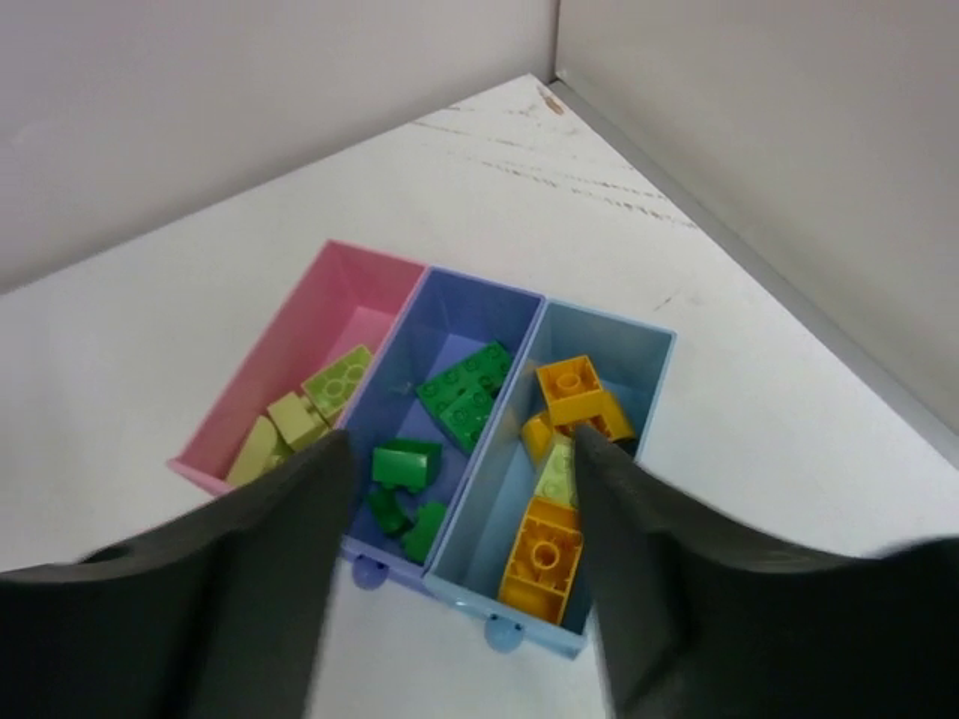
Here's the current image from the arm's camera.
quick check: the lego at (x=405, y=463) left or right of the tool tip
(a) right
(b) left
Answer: (b) left
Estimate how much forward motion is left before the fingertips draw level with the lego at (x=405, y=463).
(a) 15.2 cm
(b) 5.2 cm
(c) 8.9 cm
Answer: (c) 8.9 cm
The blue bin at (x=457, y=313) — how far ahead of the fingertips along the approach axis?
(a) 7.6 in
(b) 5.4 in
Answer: (a) 7.6 in
